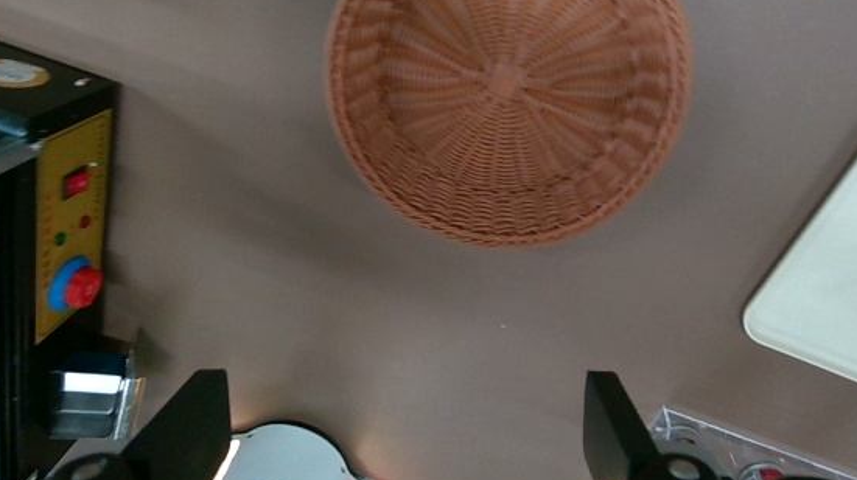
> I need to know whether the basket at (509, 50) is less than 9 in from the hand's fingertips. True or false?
False
